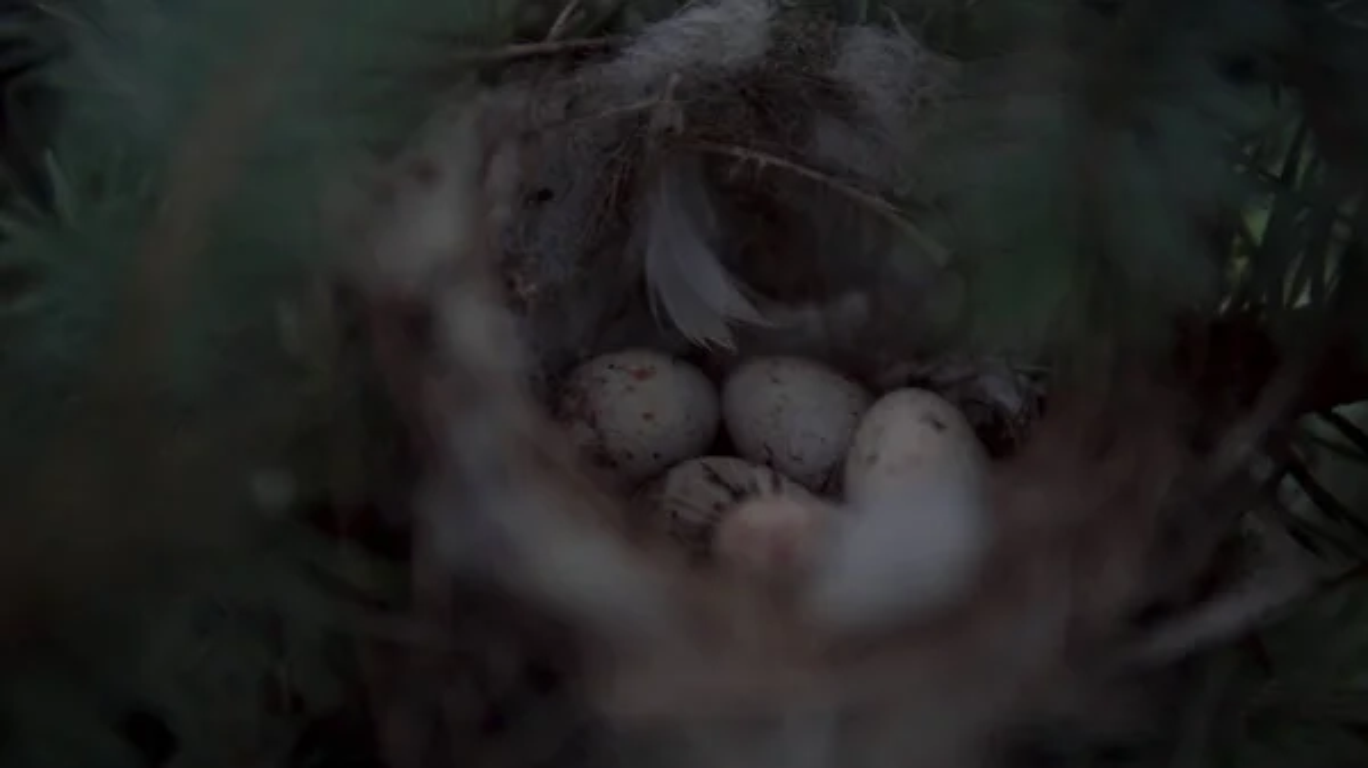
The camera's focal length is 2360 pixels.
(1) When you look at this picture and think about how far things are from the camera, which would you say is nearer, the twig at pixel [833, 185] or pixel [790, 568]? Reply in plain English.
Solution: Measured from the camera, the closer of the twig at pixel [833, 185] and pixel [790, 568] is pixel [790, 568].
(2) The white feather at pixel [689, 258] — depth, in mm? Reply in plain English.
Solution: From the lens, the white feather at pixel [689, 258] is about 244mm away.
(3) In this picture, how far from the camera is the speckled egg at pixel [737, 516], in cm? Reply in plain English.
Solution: Along the camera's viewing axis, the speckled egg at pixel [737, 516] is 21.2cm out.
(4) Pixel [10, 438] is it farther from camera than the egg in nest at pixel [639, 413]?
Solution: No.
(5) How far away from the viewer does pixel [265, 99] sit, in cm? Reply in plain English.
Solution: The estimated depth of pixel [265, 99] from the camera is 13.8cm.
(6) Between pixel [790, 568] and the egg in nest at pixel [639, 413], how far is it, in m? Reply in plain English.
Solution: The egg in nest at pixel [639, 413] and pixel [790, 568] are 0.041m apart.
